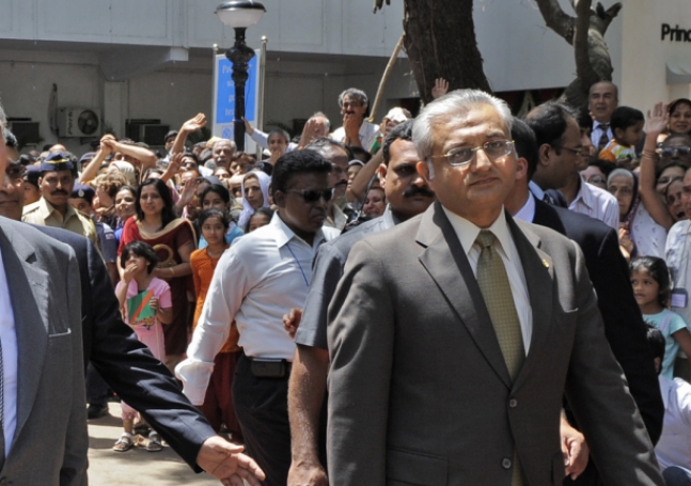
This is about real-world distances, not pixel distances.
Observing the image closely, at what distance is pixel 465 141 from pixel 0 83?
19.8 meters

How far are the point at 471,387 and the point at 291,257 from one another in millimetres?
2172

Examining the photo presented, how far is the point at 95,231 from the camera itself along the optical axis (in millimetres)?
8943

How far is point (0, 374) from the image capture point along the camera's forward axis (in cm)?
281

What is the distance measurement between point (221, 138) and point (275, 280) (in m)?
8.06

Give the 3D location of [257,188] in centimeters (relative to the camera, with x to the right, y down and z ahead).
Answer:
(-69, -43, 990)

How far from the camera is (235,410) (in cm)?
547

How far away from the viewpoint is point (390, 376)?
337 centimetres

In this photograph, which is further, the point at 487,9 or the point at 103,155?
the point at 487,9

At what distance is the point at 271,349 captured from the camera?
532 cm

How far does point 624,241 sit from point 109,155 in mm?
5608

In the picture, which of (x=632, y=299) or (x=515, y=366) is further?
(x=632, y=299)

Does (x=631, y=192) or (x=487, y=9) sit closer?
(x=631, y=192)

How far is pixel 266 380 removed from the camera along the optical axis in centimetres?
533

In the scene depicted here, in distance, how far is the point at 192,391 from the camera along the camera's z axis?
538cm

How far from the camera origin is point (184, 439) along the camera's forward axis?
3.21m

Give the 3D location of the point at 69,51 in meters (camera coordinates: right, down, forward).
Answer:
(-4.98, -3.46, 22.35)

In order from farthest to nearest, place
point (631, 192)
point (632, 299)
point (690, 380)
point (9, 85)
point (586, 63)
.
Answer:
point (9, 85)
point (586, 63)
point (631, 192)
point (690, 380)
point (632, 299)

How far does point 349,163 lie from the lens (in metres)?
9.73

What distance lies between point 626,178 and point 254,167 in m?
4.49

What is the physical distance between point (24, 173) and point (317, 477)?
15.9 ft

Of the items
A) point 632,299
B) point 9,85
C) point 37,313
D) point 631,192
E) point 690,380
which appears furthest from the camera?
point 9,85

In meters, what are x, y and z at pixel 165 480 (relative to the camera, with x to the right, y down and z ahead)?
(-1.13, 1.48, 7.86)
